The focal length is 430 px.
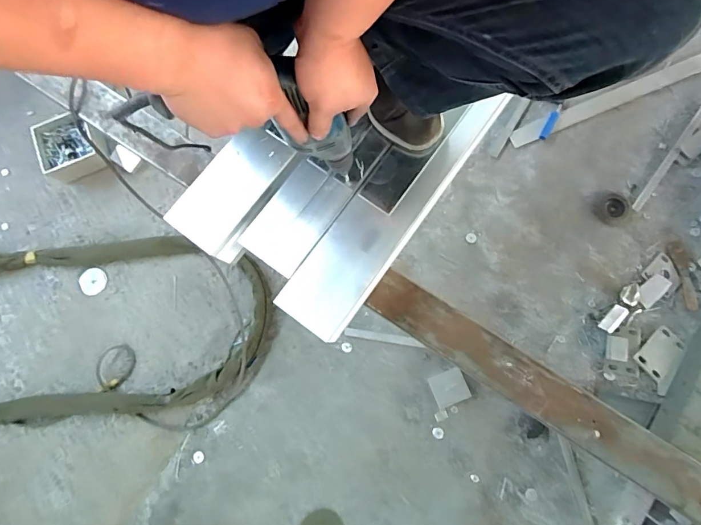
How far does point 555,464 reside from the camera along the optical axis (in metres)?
1.081

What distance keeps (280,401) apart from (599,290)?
36.08 inches

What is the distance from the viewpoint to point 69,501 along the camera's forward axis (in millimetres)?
1169

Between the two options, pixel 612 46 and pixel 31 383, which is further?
pixel 31 383

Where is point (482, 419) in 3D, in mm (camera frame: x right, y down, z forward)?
(345, 406, 1111)

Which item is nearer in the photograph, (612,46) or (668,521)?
(612,46)

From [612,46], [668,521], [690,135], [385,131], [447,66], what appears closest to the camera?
[612,46]

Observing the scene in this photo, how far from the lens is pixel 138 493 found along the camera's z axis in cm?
114.8

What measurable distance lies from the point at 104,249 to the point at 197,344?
1.309ft

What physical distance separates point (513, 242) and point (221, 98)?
1.002 meters

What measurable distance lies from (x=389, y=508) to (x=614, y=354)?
2.304ft

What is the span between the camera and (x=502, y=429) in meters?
1.104

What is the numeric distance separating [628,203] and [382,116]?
2.959 feet

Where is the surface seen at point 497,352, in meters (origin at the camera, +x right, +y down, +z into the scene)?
(0.245, 0.148, 0.703)

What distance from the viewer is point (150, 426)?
117.7 cm

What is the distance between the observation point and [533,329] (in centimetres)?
113.2

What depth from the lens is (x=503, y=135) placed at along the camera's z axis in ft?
4.016

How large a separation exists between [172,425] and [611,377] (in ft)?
3.810

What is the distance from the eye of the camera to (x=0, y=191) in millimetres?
1354

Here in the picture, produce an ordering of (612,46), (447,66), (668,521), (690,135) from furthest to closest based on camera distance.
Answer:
1. (690,135)
2. (668,521)
3. (447,66)
4. (612,46)

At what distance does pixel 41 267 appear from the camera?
4.233 feet

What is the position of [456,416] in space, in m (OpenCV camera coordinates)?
(0.278, 0.397, 1.114)
